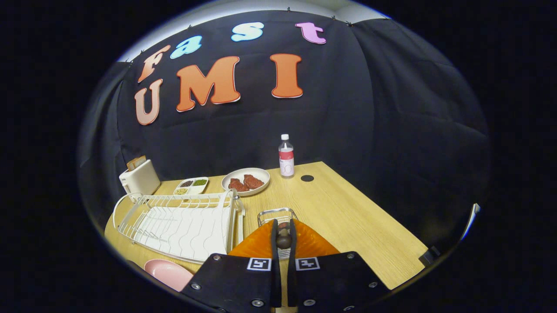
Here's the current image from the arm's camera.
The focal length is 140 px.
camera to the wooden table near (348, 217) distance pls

31.4 centimeters

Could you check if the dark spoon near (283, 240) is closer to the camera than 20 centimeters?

Yes

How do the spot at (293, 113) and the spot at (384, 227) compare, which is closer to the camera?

The spot at (384, 227)

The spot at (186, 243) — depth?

22.3 centimeters

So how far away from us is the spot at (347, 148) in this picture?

71.2 centimeters

